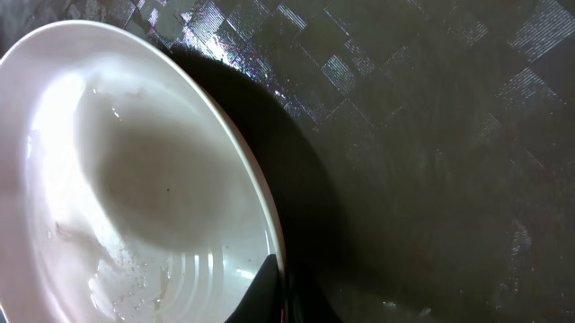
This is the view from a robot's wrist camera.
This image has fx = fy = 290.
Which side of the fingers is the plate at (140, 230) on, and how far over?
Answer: Left: 0.067 m
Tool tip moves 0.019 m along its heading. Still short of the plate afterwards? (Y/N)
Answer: Y
